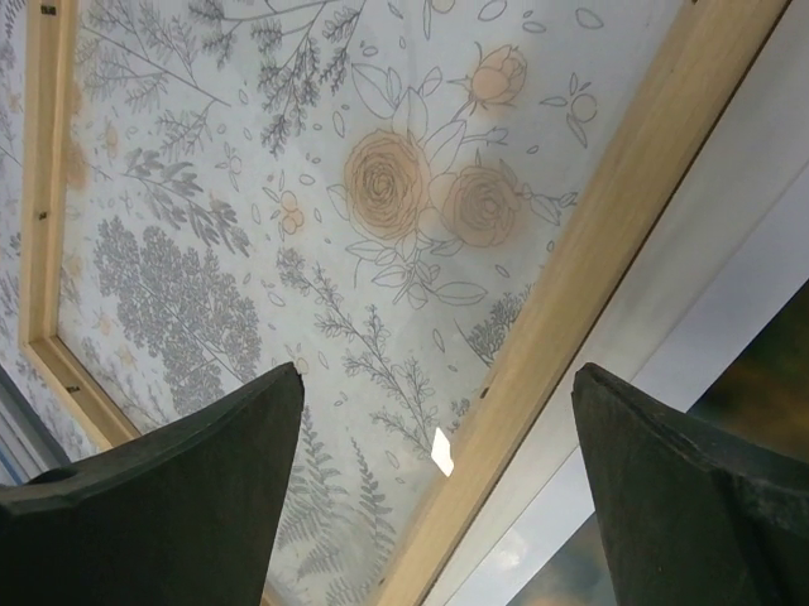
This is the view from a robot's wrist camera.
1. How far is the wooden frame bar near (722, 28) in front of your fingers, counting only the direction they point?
Approximately 4.3 cm.
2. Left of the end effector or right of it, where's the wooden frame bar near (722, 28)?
Right.
